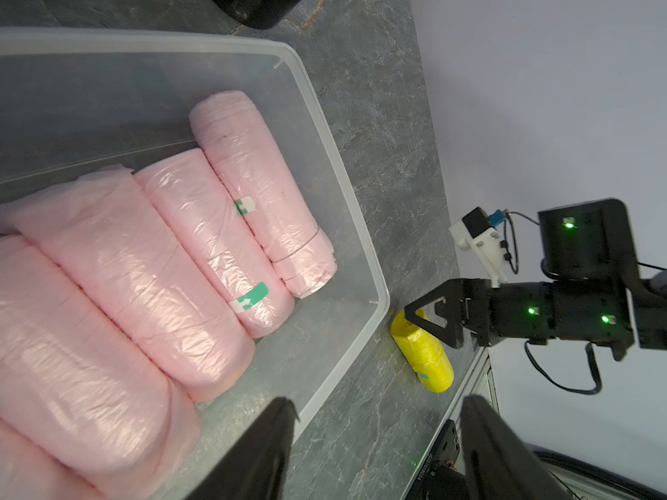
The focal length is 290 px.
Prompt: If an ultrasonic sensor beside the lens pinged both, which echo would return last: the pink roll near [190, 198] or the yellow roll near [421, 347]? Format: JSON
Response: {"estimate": "the yellow roll"}

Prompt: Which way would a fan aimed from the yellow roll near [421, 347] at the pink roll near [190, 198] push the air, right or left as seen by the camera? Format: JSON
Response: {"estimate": "left"}

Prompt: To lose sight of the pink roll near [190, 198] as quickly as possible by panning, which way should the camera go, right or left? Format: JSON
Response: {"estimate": "right"}

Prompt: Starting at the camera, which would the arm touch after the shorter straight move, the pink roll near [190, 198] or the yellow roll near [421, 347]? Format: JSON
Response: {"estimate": "the pink roll"}

